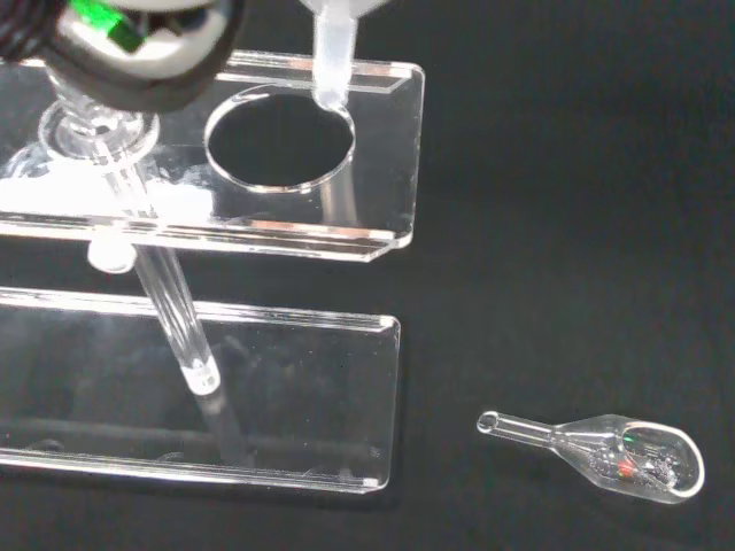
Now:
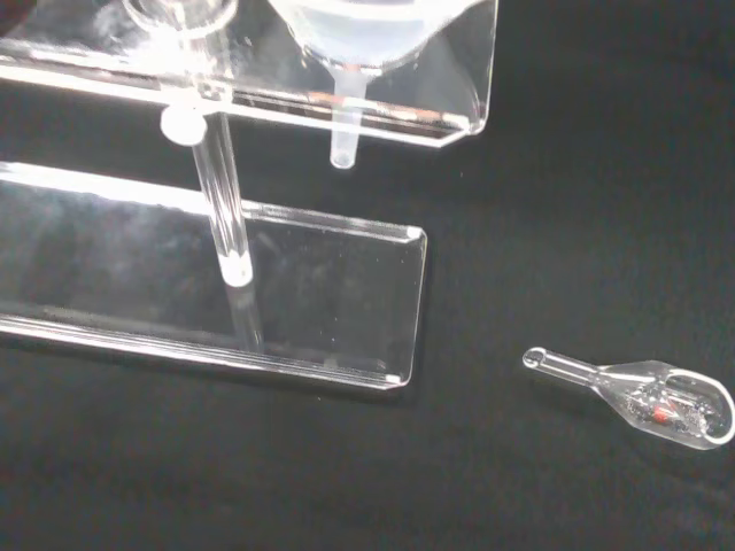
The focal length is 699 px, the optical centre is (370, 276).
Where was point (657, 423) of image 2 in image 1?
[622, 480]
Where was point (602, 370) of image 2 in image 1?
[557, 429]
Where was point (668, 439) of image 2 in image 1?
[636, 496]
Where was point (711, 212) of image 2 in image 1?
[658, 255]
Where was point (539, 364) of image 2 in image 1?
[493, 429]
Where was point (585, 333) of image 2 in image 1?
[539, 392]
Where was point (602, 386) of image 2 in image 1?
[559, 446]
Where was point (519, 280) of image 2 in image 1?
[468, 343]
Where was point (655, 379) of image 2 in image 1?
[613, 434]
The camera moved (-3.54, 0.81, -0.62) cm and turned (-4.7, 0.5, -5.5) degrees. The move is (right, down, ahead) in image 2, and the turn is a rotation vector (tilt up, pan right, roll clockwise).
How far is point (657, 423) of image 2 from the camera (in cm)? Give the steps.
In image 1: (622, 480)
Lens distortion: small
Without the rotation = (622, 480) rotated by (4.7, -0.5, 5.5) degrees = (592, 441)
Disparity in x = 592 − 657 = -65 px
Pixels from centre = 592 − 370 = 222 px
Depth = (focal length × move right − pixels from centre × move ahead) / disparity = (699 × (-3.54) − 222 × (-0.62)) / (-65) = (-2474.46 − (-137.64)) / (-65) = -2336.82 / (-65) = 36.0 cm
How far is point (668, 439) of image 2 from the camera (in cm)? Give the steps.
In image 1: (636, 496)
Lens distortion: small
Without the rotation = (636, 496) rotated by (4.7, -0.5, 5.5) degrees = (604, 457)
Disparity in x = 604 − 668 = -64 px
Pixels from centre = 604 − 370 = 234 px
Depth = (focal length × move right − pixels from centre × move ahead) / disparity = (699 × (-3.54) − 234 × (-0.62)) / (-64) = (-2474.46 − (-145.08)) / (-64) = -2329.38 / (-64) = 36.4 cm
